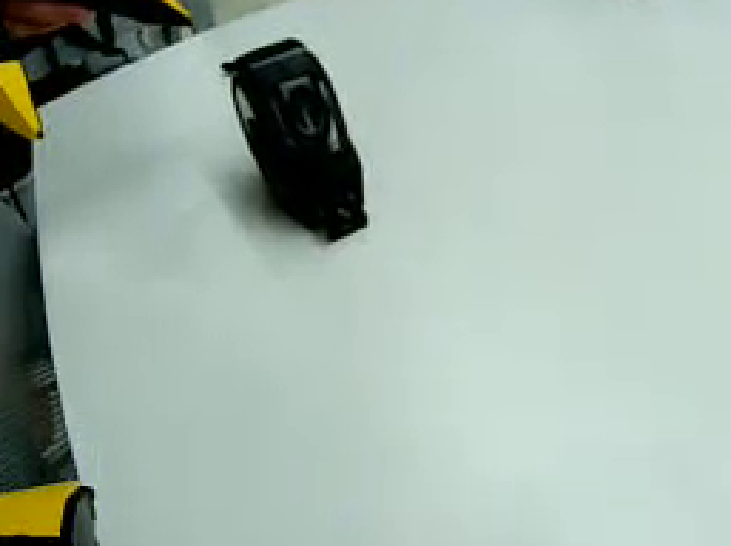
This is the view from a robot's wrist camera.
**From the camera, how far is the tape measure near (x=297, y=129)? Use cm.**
Roughly 29.3 centimetres.

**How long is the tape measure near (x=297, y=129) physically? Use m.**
I make the tape measure near (x=297, y=129) about 0.107 metres.

